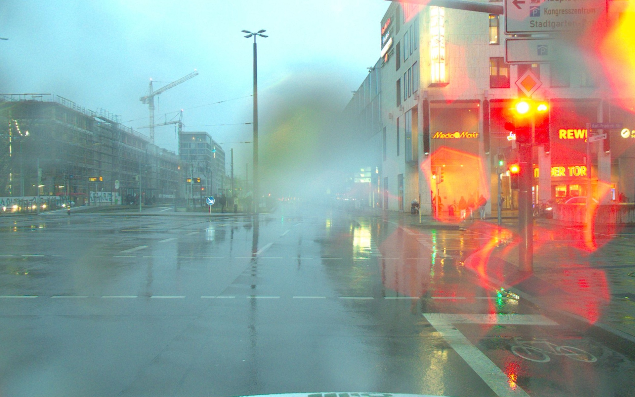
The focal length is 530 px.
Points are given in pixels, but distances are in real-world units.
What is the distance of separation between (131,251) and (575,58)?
11.1 m

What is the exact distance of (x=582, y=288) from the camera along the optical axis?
8634 millimetres

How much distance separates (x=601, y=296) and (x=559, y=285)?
1.02 meters

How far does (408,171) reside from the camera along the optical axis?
5110cm

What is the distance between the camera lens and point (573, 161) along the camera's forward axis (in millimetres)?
49116

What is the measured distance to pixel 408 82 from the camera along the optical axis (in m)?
49.6

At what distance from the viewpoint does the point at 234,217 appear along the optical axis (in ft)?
130

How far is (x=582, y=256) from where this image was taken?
41.4ft

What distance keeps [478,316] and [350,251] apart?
50060mm

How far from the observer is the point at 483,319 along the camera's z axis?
668 cm

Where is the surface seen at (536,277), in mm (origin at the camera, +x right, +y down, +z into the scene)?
(4097, 1490, 10231)

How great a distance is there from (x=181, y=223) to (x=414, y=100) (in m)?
22.7

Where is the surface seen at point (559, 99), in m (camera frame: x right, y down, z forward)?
(20.00, -7.74, 45.21)

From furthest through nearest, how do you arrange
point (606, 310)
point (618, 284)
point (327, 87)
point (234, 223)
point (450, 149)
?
point (327, 87) → point (450, 149) → point (234, 223) → point (618, 284) → point (606, 310)

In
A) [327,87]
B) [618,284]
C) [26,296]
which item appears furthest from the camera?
[327,87]

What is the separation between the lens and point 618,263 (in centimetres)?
1110

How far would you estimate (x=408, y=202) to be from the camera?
51.0 meters

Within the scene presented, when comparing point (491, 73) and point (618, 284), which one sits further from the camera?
point (491, 73)

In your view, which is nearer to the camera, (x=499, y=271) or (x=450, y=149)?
(x=499, y=271)

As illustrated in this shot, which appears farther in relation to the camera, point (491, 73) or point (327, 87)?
point (327, 87)

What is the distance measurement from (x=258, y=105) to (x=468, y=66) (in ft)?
119

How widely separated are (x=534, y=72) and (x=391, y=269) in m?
47.0

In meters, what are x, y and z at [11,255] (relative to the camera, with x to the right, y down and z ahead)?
(-7.19, 1.33, 12.35)
